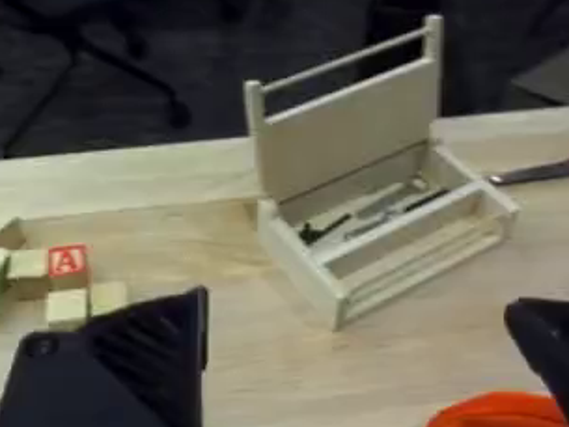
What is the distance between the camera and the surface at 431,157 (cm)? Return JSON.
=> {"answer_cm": 60}
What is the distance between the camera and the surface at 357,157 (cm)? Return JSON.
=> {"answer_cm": 57}
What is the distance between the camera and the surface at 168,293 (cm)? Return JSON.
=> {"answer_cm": 52}
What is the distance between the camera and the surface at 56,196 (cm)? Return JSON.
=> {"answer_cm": 58}
